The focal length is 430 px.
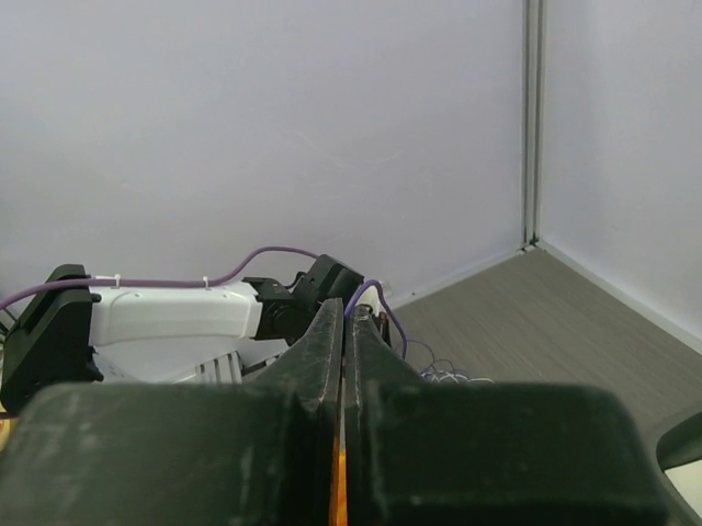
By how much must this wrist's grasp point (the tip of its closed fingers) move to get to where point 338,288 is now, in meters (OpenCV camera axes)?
(-0.016, 0.016, 0.412)

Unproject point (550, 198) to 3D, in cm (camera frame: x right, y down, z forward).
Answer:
(42.6, -13.7, 92.2)

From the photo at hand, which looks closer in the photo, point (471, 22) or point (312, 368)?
point (312, 368)

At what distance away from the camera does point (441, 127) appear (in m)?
0.811

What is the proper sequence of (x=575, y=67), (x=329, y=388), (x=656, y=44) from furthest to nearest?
(x=575, y=67) → (x=656, y=44) → (x=329, y=388)

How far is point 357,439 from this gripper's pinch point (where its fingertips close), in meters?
0.100

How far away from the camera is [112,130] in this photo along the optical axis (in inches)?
24.95

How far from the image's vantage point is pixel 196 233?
0.755 meters

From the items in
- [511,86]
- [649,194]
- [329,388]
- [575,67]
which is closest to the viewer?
[329,388]

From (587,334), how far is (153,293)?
2.274ft

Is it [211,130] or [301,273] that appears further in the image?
[211,130]

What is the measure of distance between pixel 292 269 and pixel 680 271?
67.1 cm

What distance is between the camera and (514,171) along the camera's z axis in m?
0.921

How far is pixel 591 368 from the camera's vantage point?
0.690m

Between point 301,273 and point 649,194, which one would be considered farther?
point 649,194

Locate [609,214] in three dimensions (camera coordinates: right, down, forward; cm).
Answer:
(47.1, -8.9, 78.1)

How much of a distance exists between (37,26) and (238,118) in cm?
27.1

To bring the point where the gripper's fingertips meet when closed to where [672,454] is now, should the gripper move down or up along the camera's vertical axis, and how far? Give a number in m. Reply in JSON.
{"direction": "down", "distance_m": 0.223}

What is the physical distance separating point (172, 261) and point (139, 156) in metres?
0.194

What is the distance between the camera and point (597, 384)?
2.186 feet

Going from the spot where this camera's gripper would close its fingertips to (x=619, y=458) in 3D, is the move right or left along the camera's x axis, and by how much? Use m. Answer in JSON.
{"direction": "right", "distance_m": 0.022}

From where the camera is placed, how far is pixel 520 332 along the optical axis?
782 mm

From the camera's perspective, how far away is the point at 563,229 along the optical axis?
917mm

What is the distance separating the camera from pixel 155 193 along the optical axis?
27.47 inches

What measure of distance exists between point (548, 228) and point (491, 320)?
11.47 inches

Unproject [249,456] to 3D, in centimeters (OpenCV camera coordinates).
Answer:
(-0.8, 1.4, 3.1)

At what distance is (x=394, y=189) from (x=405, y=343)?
299 mm
